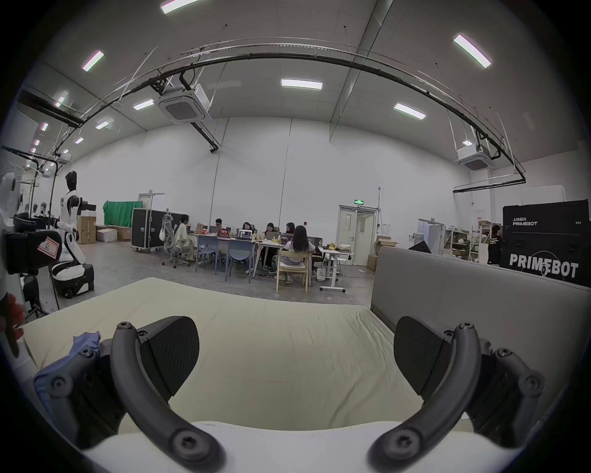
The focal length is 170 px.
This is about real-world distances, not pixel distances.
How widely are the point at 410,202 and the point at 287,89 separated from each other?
6288mm

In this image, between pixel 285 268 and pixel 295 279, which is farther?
pixel 295 279

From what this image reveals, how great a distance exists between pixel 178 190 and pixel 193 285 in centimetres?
518.0

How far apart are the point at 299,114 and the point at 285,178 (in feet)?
8.839

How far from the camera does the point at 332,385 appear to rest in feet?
1.629

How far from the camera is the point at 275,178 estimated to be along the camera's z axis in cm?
598.0

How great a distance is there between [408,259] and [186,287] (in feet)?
5.461

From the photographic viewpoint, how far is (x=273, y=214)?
6.010m

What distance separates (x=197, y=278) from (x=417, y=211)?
7.988 m

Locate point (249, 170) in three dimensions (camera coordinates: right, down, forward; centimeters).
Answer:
(-165.2, -239.5, 593.9)

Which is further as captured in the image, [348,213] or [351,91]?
[348,213]

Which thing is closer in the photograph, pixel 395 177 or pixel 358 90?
pixel 358 90

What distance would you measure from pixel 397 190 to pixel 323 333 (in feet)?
22.997

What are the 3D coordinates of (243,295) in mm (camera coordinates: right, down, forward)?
(-811, 912, 2561)

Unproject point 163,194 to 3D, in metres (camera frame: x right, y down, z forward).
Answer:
(-5.511, -1.756, 5.842)

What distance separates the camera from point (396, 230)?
20.389 ft

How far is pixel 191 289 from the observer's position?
4.144ft

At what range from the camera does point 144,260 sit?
3347 mm

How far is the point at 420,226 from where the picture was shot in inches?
255.20

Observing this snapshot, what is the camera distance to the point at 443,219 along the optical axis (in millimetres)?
6328

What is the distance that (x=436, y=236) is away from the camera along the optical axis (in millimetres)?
6504

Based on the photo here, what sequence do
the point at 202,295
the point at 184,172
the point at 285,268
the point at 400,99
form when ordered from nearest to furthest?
the point at 202,295 < the point at 285,268 < the point at 400,99 < the point at 184,172

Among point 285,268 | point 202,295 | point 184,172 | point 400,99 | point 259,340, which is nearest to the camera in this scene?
point 259,340
